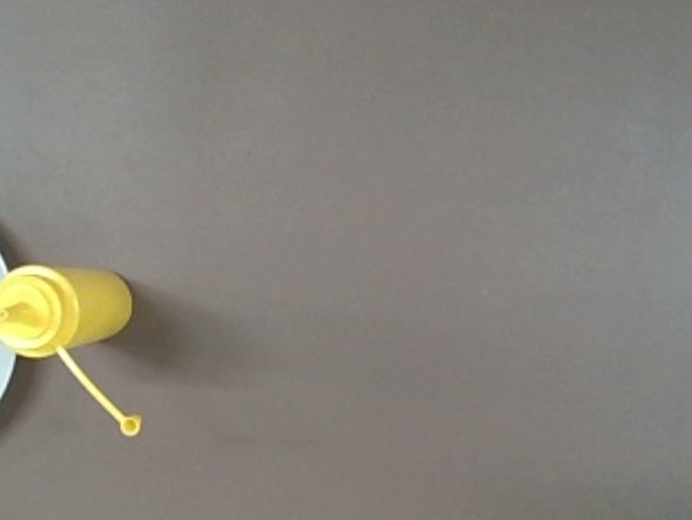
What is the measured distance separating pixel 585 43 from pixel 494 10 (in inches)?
2.46

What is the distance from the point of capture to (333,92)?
0.576 m

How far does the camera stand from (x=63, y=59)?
1.877 ft

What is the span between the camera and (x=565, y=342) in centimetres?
58.1

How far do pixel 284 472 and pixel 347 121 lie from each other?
236 mm

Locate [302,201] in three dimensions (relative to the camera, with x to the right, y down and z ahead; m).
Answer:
(-0.030, -0.037, 0.575)

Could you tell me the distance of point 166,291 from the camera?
1.878 ft

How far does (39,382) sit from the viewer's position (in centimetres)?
57.0

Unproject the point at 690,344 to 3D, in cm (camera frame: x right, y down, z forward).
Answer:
(22.5, 5.7, 58.3)

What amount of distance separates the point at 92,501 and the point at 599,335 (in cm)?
35.9

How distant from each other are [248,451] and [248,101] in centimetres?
23.3

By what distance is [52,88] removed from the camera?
1.875 ft

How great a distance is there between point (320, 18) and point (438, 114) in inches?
3.88

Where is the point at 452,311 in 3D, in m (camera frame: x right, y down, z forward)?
(0.069, 0.035, 0.578)

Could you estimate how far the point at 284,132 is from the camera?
575mm

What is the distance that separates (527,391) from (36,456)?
13.24 inches

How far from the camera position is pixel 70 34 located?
22.53 inches

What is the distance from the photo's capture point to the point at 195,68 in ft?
1.883
